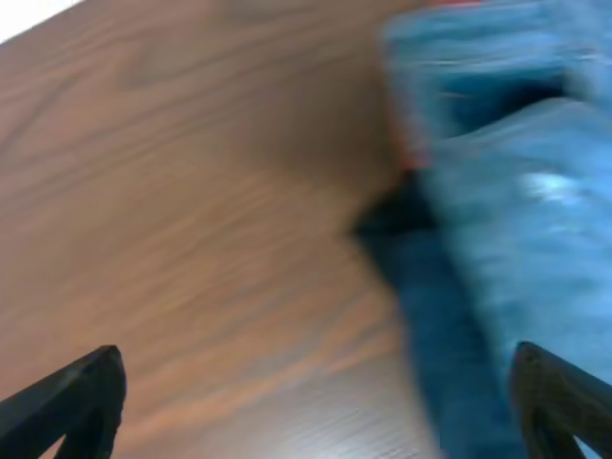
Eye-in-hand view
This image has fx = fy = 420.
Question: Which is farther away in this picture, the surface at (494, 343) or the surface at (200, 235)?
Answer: the surface at (200, 235)

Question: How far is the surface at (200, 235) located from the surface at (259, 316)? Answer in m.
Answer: roughly 0.070 meters

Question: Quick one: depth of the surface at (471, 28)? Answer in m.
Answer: roughly 0.239 meters

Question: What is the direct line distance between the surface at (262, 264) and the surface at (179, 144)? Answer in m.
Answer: roughly 0.110 meters

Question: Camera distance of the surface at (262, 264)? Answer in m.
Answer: roughly 0.275 meters

